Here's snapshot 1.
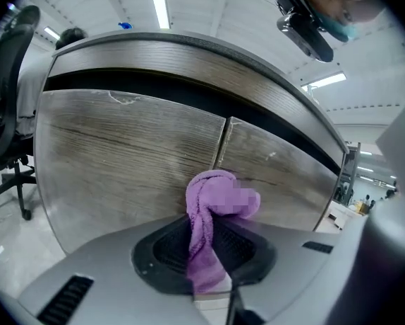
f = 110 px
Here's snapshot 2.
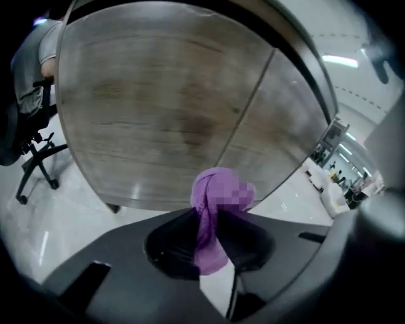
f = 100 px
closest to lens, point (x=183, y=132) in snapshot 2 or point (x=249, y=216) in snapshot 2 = point (x=249, y=216) in snapshot 2
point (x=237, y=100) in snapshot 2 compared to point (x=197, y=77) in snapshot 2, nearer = point (x=197, y=77) in snapshot 2
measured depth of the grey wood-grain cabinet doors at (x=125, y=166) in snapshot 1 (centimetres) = 11
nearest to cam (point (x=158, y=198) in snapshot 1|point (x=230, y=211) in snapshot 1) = point (x=230, y=211) in snapshot 1
